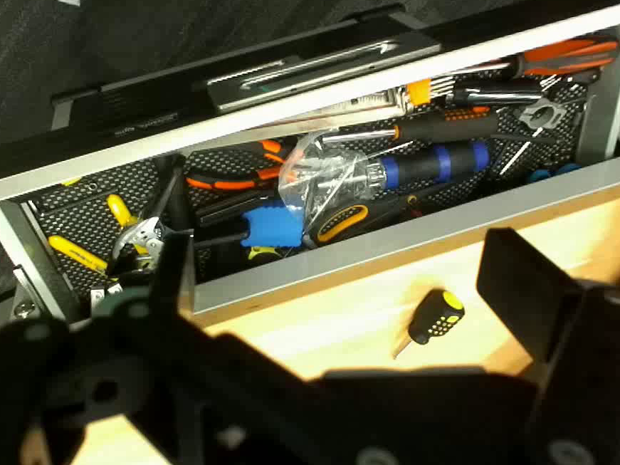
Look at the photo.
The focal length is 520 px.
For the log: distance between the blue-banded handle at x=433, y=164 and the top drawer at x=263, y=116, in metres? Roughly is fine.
0.23 m
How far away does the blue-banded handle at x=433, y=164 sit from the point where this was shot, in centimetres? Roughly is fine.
60 cm
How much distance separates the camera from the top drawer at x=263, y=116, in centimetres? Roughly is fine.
45 cm
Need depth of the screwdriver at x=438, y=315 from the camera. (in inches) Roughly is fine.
22 in
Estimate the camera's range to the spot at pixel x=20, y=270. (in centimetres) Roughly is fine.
46 cm
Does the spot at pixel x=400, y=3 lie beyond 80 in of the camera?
nope
